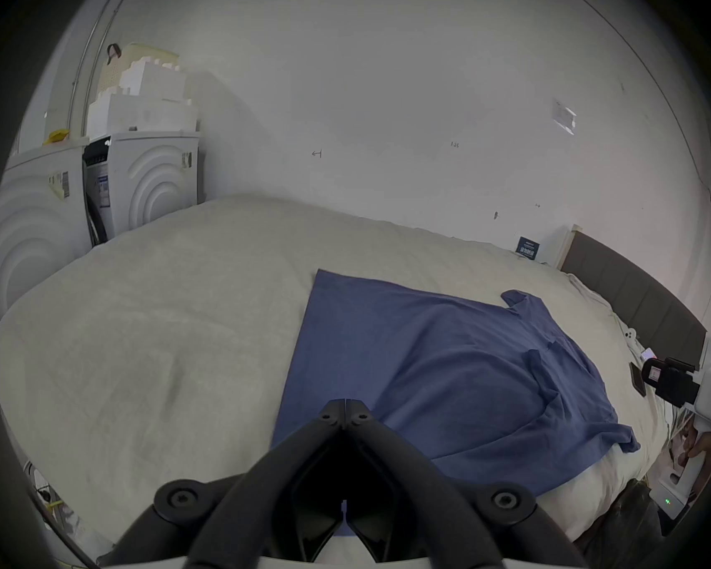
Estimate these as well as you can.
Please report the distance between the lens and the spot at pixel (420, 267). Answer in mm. 594
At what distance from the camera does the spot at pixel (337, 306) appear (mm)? 370
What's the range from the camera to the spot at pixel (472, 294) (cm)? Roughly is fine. 52
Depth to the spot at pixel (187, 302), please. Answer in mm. 298
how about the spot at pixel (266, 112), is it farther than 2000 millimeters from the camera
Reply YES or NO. NO.
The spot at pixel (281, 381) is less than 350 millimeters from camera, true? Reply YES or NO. YES.
